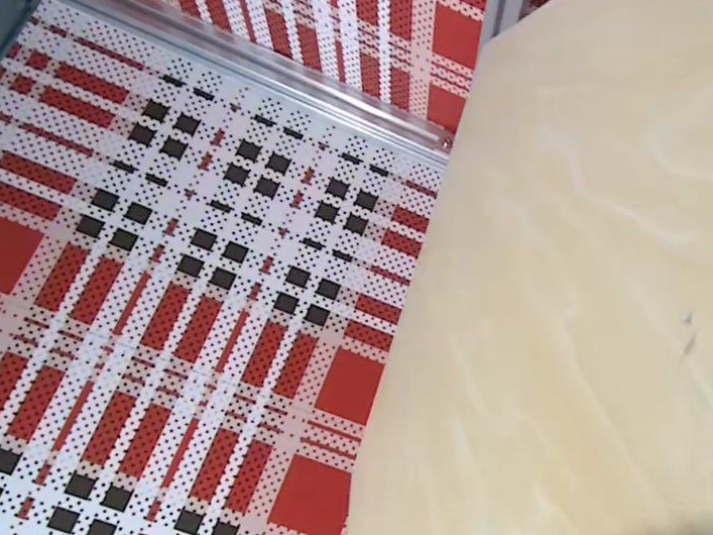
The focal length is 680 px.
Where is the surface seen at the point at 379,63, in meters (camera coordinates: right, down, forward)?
(0.034, -0.196, 0.767)

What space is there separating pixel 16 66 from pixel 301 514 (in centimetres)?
53.1

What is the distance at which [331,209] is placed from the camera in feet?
2.69

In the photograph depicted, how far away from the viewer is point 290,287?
792mm

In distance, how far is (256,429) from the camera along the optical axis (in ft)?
2.43

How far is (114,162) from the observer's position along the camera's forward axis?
0.85m

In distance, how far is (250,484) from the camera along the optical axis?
722 millimetres

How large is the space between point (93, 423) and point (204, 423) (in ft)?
0.32

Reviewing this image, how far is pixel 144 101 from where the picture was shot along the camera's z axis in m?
0.87

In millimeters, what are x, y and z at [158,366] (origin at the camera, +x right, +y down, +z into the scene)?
(-184, 97, 768)

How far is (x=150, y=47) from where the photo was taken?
0.89 metres

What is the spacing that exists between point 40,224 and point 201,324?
0.18 m

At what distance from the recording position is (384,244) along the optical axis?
2.639 ft

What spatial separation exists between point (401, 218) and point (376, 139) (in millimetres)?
93

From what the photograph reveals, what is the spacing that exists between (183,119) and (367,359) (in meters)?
0.32

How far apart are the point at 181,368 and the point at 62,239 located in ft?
0.56

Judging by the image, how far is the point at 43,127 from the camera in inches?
33.86

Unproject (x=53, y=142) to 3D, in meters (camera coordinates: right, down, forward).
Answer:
(-0.290, -0.111, 0.854)
